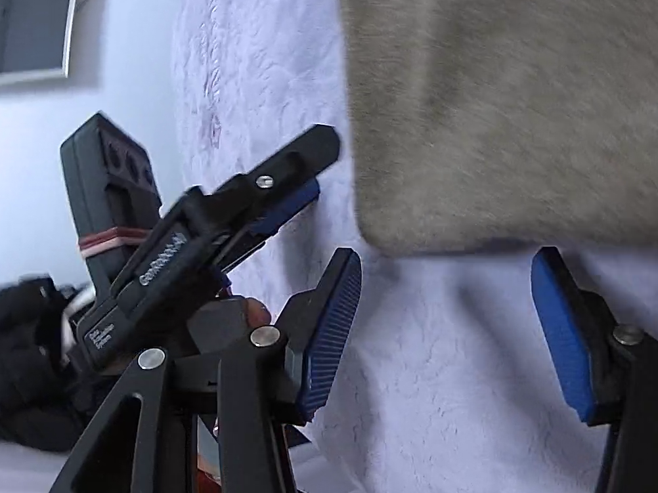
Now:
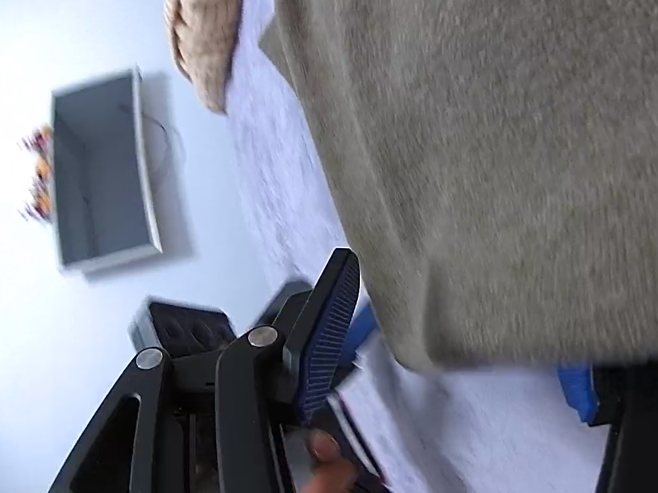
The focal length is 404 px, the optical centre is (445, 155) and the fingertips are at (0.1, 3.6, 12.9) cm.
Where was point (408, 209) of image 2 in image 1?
[452, 75]
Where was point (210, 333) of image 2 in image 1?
[138, 166]
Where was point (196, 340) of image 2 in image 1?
[129, 172]
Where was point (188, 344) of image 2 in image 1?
[125, 178]
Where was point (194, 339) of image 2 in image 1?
[128, 171]
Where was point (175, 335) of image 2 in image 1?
[116, 163]
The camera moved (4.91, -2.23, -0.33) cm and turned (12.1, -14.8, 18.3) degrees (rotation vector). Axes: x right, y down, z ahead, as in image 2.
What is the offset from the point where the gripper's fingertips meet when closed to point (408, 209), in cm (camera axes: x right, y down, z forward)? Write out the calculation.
In image 1: (452, 75)
Lens distortion: small
Without the rotation = (452, 75) rotated by (-12.1, 14.8, -18.3) degrees = (544, 144)
Disparity in x = 544 - 408 = 136 px
Pixels from centre = 544 - 445 = 99 px
Depth = (focal length * move right - pixels from centre * move ahead) / disparity = (404 * 4.91 - 99 * (-0.33)) / 136 = (1983.64 - (-32.67)) / 136 = 2016.31 / 136 = 14.8 cm
Right of the camera = (x - centre x) * depth / focal length = (408 - 445) * 14.8 / 404 = -1.4 cm
Down from the camera = (y - centre y) * depth / focal length = (209 - 155) * 14.8 / 404 = 2.0 cm
From the fingertips = (right, down, depth) - fingertips = (-1.4, 2.0, 14.8) - (0.1, 3.6, 12.9) = (-1.5, -1.6, 1.9) cm
Would the fingertips close on that exact spot? no
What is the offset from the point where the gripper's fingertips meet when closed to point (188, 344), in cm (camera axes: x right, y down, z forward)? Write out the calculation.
In image 1: (125, 178)
Lens distortion: too large to triangulate
Estimated depth: about 17.6 cm
Right of the camera: about -14.5 cm
Down from the camera: about 10.7 cm
From the fingertips = (right, down, depth) - fingertips = (-14.5, 10.7, 17.6) - (0.1, 3.6, 12.9) = (-14.6, 7.1, 4.7) cm
Would the fingertips close on that exact spot? no
